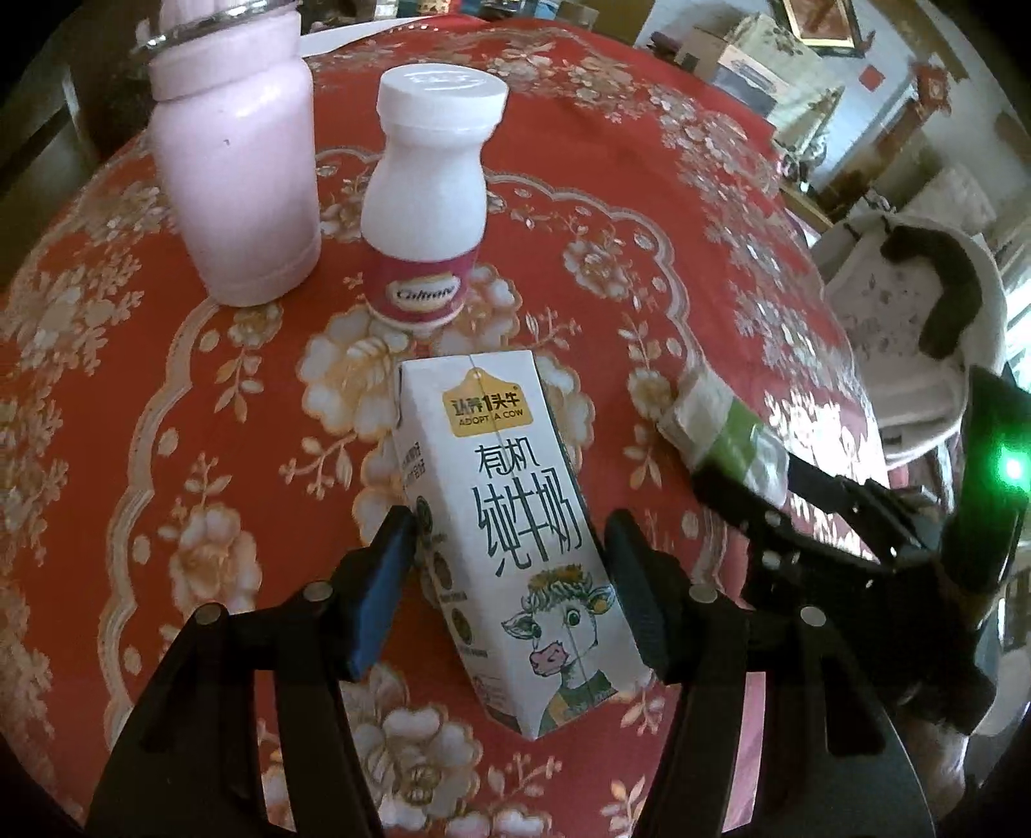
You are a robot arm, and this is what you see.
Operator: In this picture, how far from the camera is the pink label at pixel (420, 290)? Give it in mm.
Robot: 144 millimetres.
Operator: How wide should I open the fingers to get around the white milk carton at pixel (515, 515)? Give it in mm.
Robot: 50 millimetres.
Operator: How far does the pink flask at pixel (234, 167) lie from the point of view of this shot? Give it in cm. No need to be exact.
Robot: 9 centimetres.
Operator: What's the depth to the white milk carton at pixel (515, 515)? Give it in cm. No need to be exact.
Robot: 11 centimetres.
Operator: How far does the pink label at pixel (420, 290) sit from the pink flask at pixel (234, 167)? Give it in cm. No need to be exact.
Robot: 9 centimetres.
